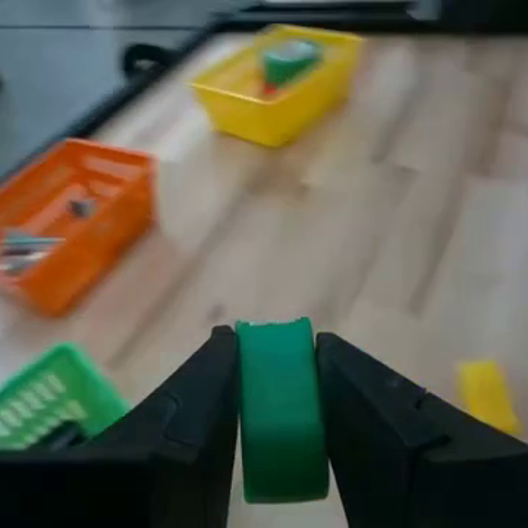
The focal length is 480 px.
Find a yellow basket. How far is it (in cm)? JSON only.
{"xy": [266, 119], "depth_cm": 43.6}
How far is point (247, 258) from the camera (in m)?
0.356
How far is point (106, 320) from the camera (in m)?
0.337
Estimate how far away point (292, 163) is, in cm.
43.9
